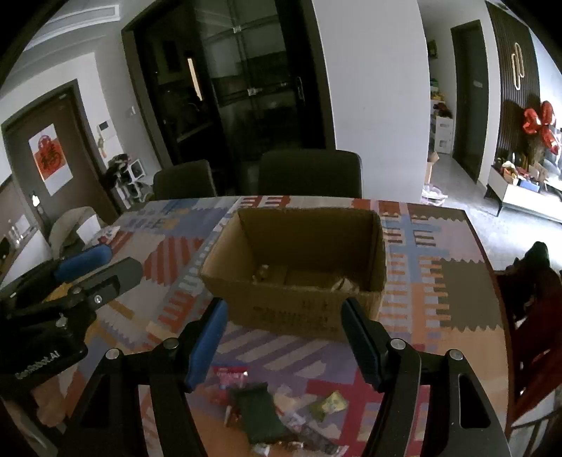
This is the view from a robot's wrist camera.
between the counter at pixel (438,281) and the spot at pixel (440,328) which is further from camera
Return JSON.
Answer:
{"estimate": "counter at pixel (438,281)"}
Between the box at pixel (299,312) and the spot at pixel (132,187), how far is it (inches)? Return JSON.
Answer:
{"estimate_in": 87.6}
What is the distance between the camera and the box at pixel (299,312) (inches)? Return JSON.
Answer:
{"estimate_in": 10.3}
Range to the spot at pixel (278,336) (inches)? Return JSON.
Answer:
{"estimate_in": 13.3}
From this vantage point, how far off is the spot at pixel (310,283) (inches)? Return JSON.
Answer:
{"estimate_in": 15.6}
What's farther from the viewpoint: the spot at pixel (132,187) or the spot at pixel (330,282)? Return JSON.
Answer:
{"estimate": "spot at pixel (132,187)"}
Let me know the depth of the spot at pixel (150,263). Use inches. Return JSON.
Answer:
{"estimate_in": 21.4}
